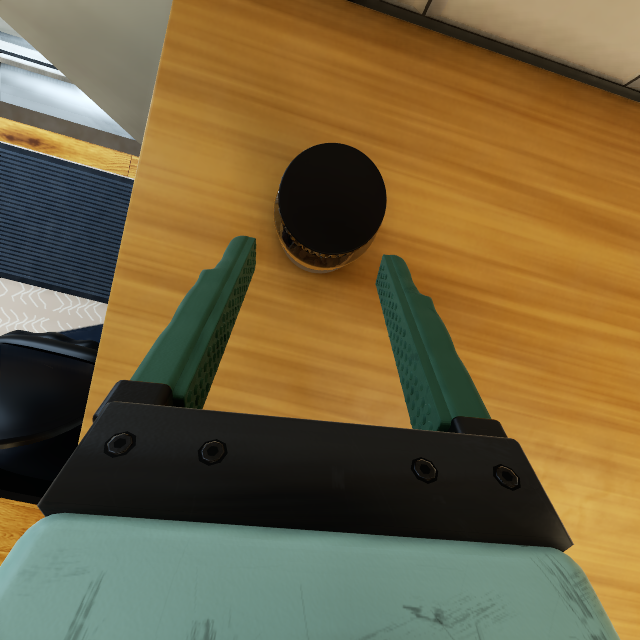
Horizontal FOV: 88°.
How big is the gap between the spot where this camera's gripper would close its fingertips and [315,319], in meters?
0.15

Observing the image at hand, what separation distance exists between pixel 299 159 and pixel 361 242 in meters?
0.06

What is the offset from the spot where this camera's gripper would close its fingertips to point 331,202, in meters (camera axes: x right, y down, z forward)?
(0.007, -0.036, 0.019)

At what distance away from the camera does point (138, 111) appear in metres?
0.67

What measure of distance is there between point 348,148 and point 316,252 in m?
0.06

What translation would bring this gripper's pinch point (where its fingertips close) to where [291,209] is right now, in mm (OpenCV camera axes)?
(-15, -32, 18)

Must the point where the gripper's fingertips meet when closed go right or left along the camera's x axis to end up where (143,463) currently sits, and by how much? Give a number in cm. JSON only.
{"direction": "left", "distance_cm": 2.7}

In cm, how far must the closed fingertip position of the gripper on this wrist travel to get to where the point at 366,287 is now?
15.4

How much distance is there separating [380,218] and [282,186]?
0.188 feet

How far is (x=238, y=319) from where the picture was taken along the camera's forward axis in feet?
1.01

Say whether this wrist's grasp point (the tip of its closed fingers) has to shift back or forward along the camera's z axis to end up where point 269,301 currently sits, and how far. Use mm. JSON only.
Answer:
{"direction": "forward", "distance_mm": 142}

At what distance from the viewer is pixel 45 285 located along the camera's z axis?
3.768 feet

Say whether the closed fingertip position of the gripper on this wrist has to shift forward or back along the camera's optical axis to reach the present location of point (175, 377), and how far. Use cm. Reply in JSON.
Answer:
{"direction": "back", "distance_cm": 8.5}

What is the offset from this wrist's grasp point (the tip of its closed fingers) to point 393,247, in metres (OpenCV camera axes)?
(0.070, -0.039, 0.145)

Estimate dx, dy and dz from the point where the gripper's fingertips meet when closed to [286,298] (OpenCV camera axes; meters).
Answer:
(-0.030, 0.009, 0.143)

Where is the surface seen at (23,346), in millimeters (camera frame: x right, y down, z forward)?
(-469, 42, 523)

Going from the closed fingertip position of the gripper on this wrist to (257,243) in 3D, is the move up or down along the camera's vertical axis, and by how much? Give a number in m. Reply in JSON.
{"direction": "up", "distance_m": 0.040}

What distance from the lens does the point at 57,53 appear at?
0.53m

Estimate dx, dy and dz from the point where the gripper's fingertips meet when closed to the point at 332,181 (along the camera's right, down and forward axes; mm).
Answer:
(8, -47, 18)

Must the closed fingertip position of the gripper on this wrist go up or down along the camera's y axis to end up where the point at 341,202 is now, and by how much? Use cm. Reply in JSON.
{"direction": "up", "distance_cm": 3.6}
